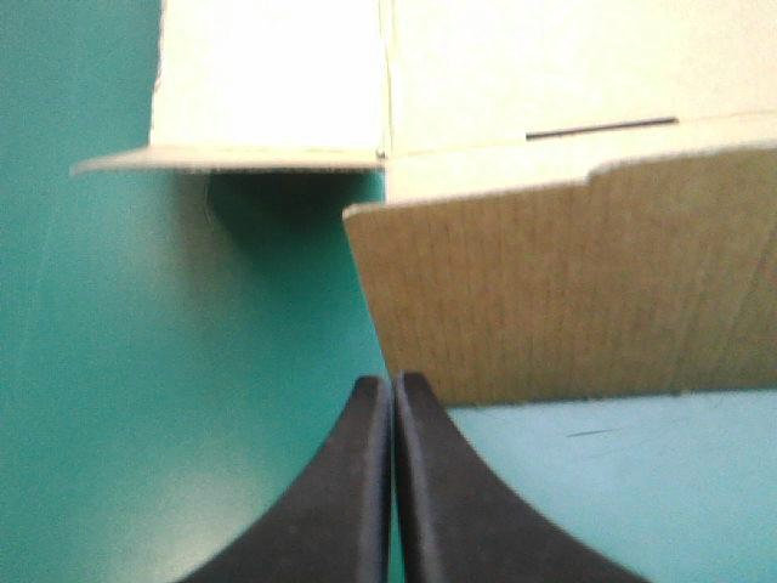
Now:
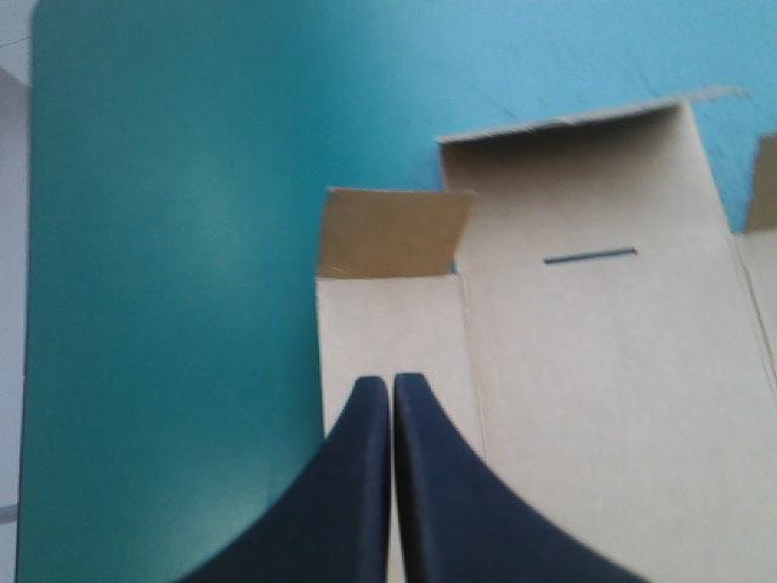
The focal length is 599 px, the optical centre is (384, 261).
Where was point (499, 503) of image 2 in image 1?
on the gripper
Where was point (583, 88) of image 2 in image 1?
out of view
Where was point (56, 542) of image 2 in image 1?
out of view
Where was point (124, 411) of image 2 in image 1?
out of view
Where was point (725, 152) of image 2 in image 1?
out of view
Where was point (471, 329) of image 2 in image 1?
out of view
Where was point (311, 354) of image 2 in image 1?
out of view
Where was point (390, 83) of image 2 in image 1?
out of view
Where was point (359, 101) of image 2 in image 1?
out of view
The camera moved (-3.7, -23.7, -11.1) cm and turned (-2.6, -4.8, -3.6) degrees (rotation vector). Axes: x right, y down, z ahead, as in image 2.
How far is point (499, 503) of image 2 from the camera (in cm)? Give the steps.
Same point in image 1: it moves with the camera, so can't triangulate
Estimated depth ~ 7.3 cm
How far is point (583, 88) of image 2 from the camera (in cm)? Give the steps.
Same point in image 1: out of view, so can't triangulate
Estimated depth ~ 40.5 cm
